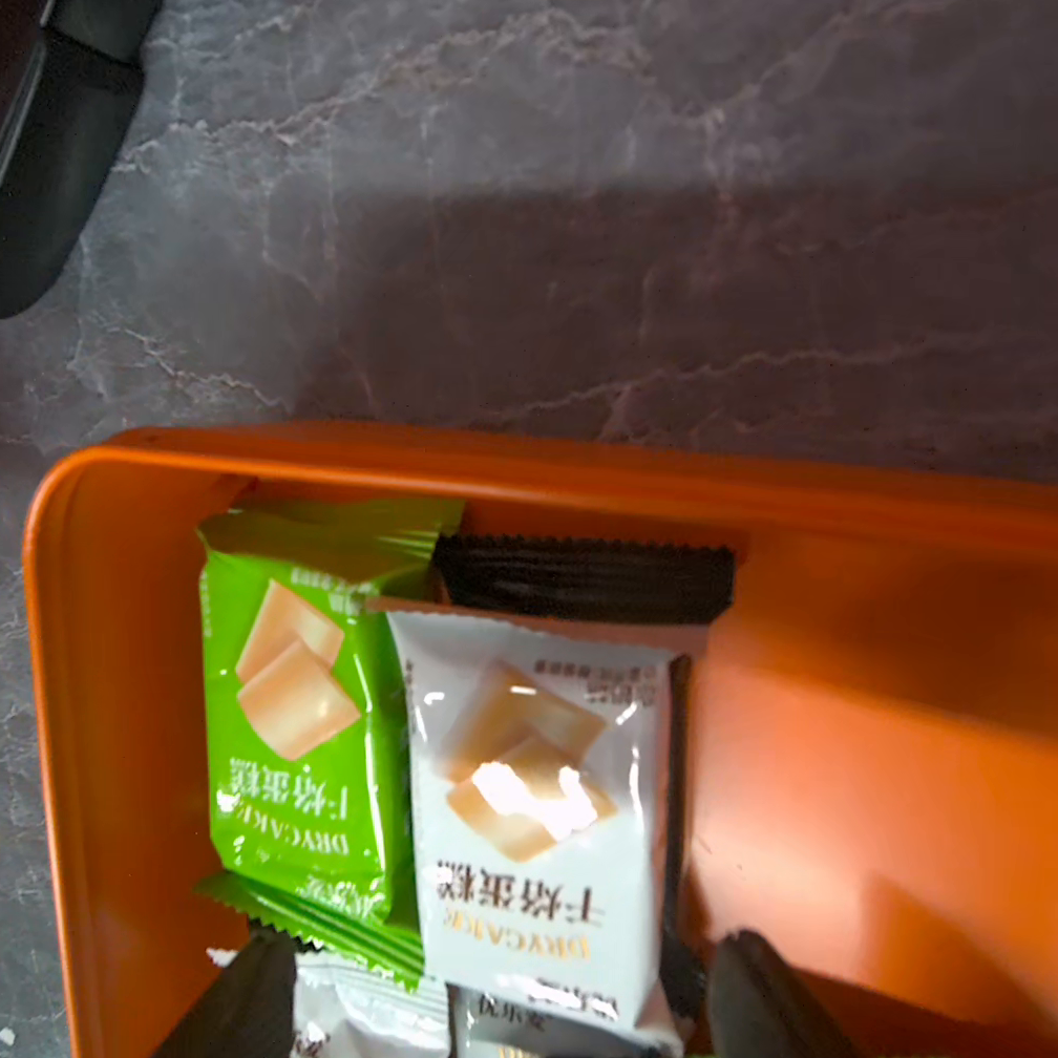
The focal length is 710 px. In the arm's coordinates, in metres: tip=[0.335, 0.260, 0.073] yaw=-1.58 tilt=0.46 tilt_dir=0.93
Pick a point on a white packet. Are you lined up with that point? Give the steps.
White packet: at (536, 791)
Spot straight below the gripper: (559, 866)
Error right in the image ≈ -0.004 m
Error up in the image ≈ 0.012 m
Image right, in the arm's axes = (cos(yaw), sin(yaw)) = (cos(-1.58), sin(-1.58)) = (-0.009, -1.000)
Image up, in the arm's axes = (-sin(yaw), cos(yaw)) = (1.000, -0.009)
Move = error right * image right + error up * image up = -0.004 * (-0.009, -1.000) + 0.012 * (1.000, -0.009) = (0.012, 0.004) m
Target = tip + move = (0.335, 0.260) + (0.012, 0.004) = (0.347, 0.264) m
Length of the move = sqrt(0.012^2 + 0.004^2) = 0.013 m
Lined up (within 0.02 m)? 0.013 < 0.02, so yes
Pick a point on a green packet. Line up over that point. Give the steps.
Green packet: at (299, 712)
Spot straight below the gripper: (559, 866)
Error right in the image ≈ -0.051 m
Error up in the image ≈ 0.019 m
Image right, in the arm's axes = (cos(yaw), sin(yaw)) = (cos(-1.58), sin(-1.58)) = (-0.009, -1.000)
Image up, in the arm's axes = (-sin(yaw), cos(yaw)) = (1.000, -0.009)
Move = error right * image right + error up * image up = -0.051 * (-0.009, -1.000) + 0.019 * (1.000, -0.009) = (0.019, 0.051) m
Target = tip + move = (0.335, 0.260) + (0.019, 0.051) = (0.354, 0.311) m
Length of the move = sqrt(0.019^2 + 0.051^2) = 0.054 m
Already lined up (within 0.02 m)? 0.054 >= 0.02, so no
